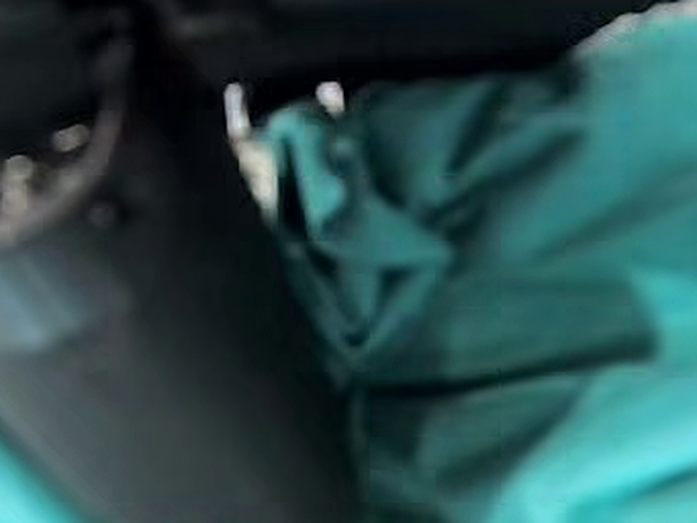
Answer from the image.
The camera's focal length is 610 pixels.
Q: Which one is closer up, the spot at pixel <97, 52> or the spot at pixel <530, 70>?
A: spot at pixel <97, 52>
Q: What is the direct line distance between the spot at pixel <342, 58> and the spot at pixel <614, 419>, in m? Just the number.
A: 0.076
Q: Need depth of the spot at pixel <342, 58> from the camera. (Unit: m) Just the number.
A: 0.082
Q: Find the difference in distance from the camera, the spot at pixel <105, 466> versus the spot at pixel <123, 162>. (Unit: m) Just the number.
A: 0.021
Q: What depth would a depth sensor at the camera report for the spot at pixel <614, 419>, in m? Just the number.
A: 0.106
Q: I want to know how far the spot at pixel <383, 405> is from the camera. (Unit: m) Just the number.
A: 0.115
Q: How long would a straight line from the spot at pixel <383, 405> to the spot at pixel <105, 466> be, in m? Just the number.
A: 0.049
